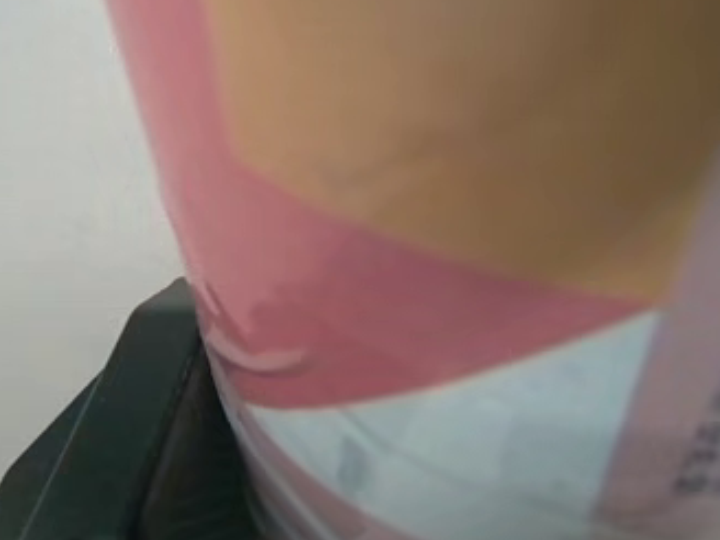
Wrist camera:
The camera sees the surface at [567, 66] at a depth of 0.04 m.
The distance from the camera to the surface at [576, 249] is 0.05 m.
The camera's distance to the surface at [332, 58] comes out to 0.04 m.
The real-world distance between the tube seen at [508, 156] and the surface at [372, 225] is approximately 0.01 m.
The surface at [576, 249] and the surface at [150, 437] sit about 0.03 m from each other.
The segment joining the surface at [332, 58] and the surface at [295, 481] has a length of 0.03 m.
